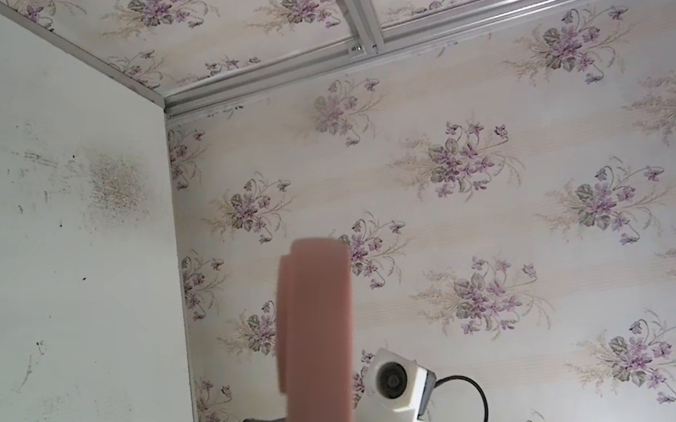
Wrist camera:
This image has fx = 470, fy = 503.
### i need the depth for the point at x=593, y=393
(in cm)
70.1 centimetres

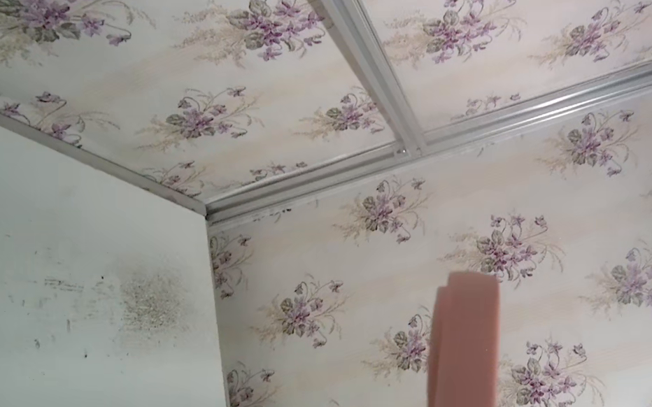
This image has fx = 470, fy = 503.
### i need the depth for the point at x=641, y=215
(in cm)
68.7 centimetres

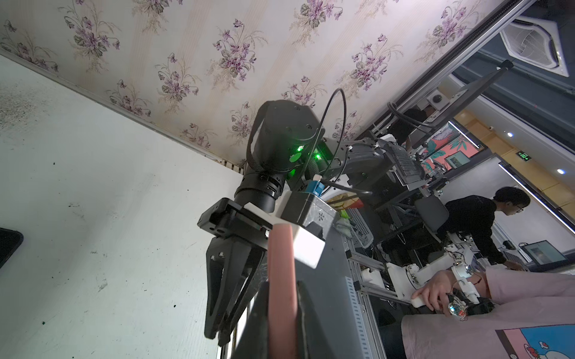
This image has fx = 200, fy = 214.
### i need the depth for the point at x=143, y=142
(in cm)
57.0 centimetres

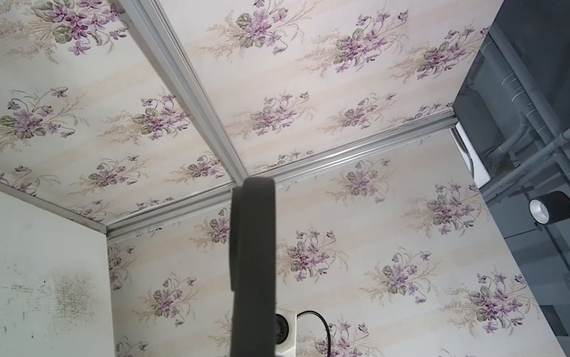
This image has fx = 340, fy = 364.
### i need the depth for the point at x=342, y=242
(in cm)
86.6 centimetres

